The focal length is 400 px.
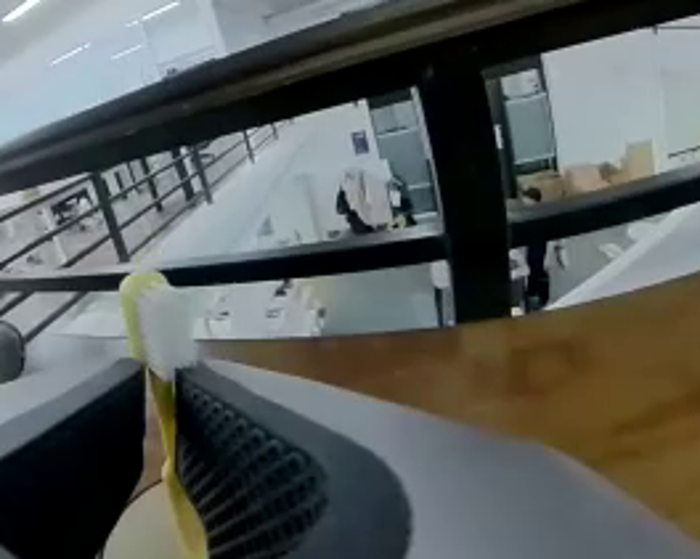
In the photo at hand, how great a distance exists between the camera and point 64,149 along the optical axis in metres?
0.376

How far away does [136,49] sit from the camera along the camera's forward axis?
408.1 cm

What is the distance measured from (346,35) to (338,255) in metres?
0.217

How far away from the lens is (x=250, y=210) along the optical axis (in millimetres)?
3306

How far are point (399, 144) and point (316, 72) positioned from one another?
7.494 meters

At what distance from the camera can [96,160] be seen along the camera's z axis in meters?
0.389

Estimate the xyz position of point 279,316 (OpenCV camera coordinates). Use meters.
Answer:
(-0.730, 0.411, 4.475)

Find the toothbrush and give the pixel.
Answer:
(163, 459)

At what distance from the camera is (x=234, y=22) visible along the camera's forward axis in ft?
15.217

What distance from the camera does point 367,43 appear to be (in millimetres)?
321

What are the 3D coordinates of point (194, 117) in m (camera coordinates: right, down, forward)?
(-0.146, -0.158, 0.357)

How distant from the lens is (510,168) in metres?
7.078

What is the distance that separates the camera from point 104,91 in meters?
4.250
